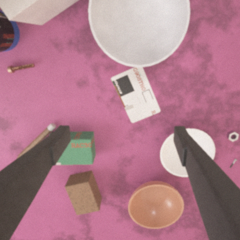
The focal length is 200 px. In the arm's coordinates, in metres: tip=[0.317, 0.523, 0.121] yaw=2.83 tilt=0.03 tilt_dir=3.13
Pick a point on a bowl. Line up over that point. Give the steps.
Bowl: pixel (139, 11)
Spot straight below the gripper: (127, 79)
Error right in the picture ≈ 0.018 m
Error up in the picture ≈ 0.097 m
Picture right, in the arm's axes = (cos(yaw), sin(yaw)) = (cos(2.83), sin(2.83)) = (-0.952, 0.307)
Picture up, in the arm's axes = (-sin(yaw), cos(yaw)) = (-0.307, -0.952)
Move = error right · picture right + error up · picture up = 0.018 · (-0.952, 0.307) + 0.097 · (-0.307, -0.952) = (-0.047, -0.087) m
Goal = tip + move = (0.317, 0.523) + (-0.047, -0.087) = (0.270, 0.436) m
Distance to move = √((-0.047)² + (-0.087)²) = 0.099 m
Lined up already (within 0.02 m)? 0.099 ≥ 0.02, so no
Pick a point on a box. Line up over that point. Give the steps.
Box: pixel (79, 149)
Spot straight below the gripper: (127, 79)
Error right in the picture ≈ -0.079 m
Error up in the picture ≈ -0.111 m
Picture right, in the arm's axes = (cos(yaw), sin(yaw)) = (cos(2.83), sin(2.83)) = (-0.952, 0.307)
Picture up, in the arm's axes = (-sin(yaw), cos(yaw)) = (-0.307, -0.952)
Move = error right · picture right + error up · picture up = -0.079 · (-0.952, 0.307) + (-0.111) · (-0.307, -0.952) = (0.109, 0.081) m
Goal = tip + move = (0.317, 0.523) + (0.109, 0.081) = (0.426, 0.604) m
Distance to move = √(0.109² + 0.081²) = 0.136 m
Lined up already (within 0.02 m)? 0.136 ≥ 0.02, so no
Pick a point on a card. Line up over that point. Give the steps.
Card: pixel (136, 93)
Spot straight below the gripper: (127, 79)
Error right in the picture ≈ 0.014 m
Error up in the picture ≈ -0.025 m
Picture right, in the arm's axes = (cos(yaw), sin(yaw)) = (cos(2.83), sin(2.83)) = (-0.952, 0.307)
Picture up, in the arm's axes = (-sin(yaw), cos(yaw)) = (-0.307, -0.952)
Move = error right · picture right + error up · picture up = 0.014 · (-0.952, 0.307) + (-0.025) · (-0.307, -0.952) = (-0.006, 0.028) m
Goal = tip + move = (0.317, 0.523) + (-0.006, 0.028) = (0.311, 0.551) m
Distance to move = √((-0.006)² + 0.028²) = 0.029 m
Lined up already (within 0.02 m)? 0.029 ≥ 0.02, so no
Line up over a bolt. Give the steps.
Bolt: pixel (14, 69)
Spot straight below the gripper: (127, 79)
Error right in the picture ≈ -0.173 m
Error up in the picture ≈ 0.017 m
Picture right, in the arm's axes = (cos(yaw), sin(yaw)) = (cos(2.83), sin(2.83)) = (-0.952, 0.307)
Picture up, in the arm's axes = (-sin(yaw), cos(yaw)) = (-0.307, -0.952)
Move = error right · picture right + error up · picture up = -0.173 · (-0.952, 0.307) + 0.017 · (-0.307, -0.952) = (0.159, -0.069) m
Goal = tip + move = (0.317, 0.523) + (0.159, -0.069) = (0.476, 0.454) m
Distance to move = √(0.159² + (-0.069)²) = 0.173 m
Lined up already (within 0.02 m)? 0.173 ≥ 0.02, so no
